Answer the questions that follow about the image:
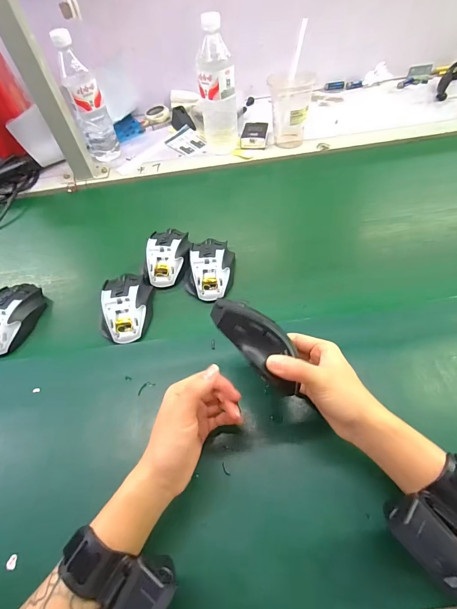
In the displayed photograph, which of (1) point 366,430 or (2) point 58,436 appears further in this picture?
(2) point 58,436

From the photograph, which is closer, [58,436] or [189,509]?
[189,509]

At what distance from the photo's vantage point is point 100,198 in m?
0.82

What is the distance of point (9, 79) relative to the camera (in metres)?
0.63

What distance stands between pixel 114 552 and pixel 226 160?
66.1cm

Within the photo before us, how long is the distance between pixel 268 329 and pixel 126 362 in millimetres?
222

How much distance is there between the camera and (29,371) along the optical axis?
0.43 meters

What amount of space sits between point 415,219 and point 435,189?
110 millimetres

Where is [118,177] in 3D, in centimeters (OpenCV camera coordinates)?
(-23.2, -26.6, 66.8)

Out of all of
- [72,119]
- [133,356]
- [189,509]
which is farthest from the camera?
[72,119]

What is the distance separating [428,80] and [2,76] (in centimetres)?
96.8

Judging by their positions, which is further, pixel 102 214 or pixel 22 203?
pixel 102 214

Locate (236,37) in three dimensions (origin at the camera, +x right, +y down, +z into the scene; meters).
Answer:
(0.018, -0.612, 0.729)

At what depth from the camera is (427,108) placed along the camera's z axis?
0.74 meters

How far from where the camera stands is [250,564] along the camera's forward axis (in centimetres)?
29.7

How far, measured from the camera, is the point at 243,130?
693mm

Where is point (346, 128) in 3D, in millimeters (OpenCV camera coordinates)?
(264, -394, 715)

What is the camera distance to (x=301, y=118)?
61.9 centimetres

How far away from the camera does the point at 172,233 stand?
0.52 m

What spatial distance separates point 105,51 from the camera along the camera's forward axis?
0.69 meters

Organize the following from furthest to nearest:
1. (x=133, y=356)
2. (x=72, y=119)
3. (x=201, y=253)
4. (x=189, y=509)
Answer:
(x=72, y=119) → (x=201, y=253) → (x=133, y=356) → (x=189, y=509)

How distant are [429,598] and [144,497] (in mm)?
247

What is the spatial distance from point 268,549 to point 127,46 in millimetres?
935
